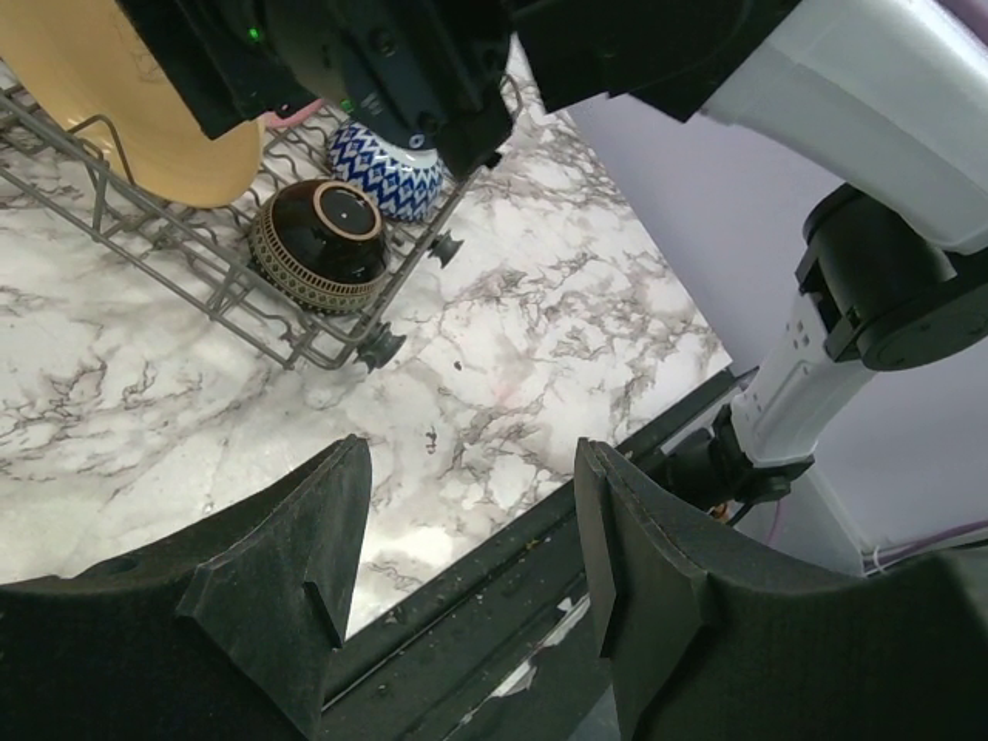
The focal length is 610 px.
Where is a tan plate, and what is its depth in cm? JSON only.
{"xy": [77, 54], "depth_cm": 38.9}
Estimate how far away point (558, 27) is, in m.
0.144
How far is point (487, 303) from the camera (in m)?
0.605
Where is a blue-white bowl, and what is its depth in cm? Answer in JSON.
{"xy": [403, 181], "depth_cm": 54.3}
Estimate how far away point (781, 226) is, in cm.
78.6
